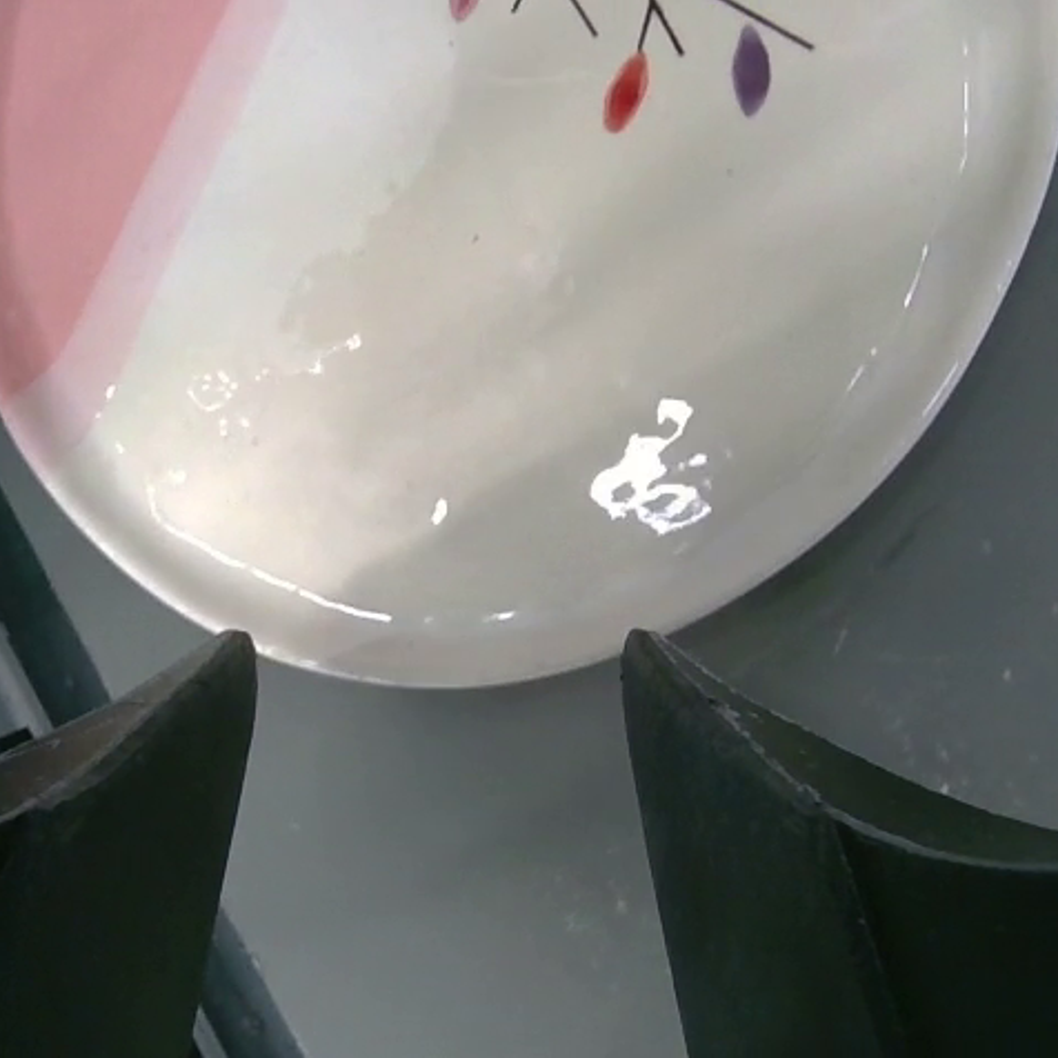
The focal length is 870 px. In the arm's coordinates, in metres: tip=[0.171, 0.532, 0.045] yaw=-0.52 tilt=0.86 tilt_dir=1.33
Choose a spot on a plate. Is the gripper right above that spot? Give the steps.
Plate: pixel (452, 334)
Spot straight below the gripper: (477, 627)
Offset right in the image ≈ -0.004 m
Offset up in the image ≈ 0.057 m
Image right, in the arm's axes = (cos(yaw), sin(yaw)) = (cos(-0.52), sin(-0.52)) = (0.868, -0.497)
Image up, in the arm's axes = (-sin(yaw), cos(yaw)) = (0.497, 0.868)
Move = offset right · image right + offset up · image up = -0.004 · (0.868, -0.497) + 0.057 · (0.497, 0.868) = (0.025, 0.051) m
New position = tip + move = (0.171, 0.532) + (0.025, 0.051) = (0.196, 0.583) m
Length of the move = √(0.025² + 0.051²) = 0.057 m
Lined up (within 0.02 m)? 0.057 ≥ 0.02, so no
